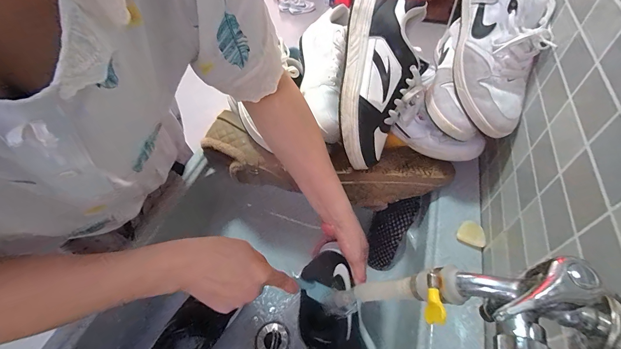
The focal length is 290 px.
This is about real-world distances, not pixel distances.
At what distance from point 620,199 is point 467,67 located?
10.55 inches

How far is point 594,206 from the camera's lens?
24.7cm

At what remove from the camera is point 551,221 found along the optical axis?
11.88 inches

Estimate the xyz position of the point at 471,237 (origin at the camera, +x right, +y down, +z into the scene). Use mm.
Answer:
(251, 98, 453)

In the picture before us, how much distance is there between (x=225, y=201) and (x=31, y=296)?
0.395m

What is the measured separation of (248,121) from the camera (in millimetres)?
513

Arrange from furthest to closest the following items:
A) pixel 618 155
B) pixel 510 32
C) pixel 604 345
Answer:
pixel 510 32, pixel 618 155, pixel 604 345

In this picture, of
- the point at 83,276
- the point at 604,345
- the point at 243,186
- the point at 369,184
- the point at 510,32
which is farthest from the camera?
the point at 243,186

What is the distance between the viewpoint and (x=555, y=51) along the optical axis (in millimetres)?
366

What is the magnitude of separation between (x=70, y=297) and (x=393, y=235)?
49.8cm

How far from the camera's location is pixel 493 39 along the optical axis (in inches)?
16.00

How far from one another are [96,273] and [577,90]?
1.694 feet

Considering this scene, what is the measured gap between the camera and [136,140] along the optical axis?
283 mm

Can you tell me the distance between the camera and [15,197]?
215mm

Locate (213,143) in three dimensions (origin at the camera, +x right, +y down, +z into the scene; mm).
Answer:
(-189, -60, 566)

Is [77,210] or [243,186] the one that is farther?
[243,186]

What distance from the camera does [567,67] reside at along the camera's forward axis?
0.331m

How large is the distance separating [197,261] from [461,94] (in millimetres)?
425

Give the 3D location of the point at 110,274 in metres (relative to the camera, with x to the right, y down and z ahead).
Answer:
(-0.192, 0.096, 0.279)

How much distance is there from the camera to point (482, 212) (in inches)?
19.05

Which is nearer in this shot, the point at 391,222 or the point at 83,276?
the point at 83,276

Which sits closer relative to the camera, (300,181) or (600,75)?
(600,75)

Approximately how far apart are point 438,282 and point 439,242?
0.261 m
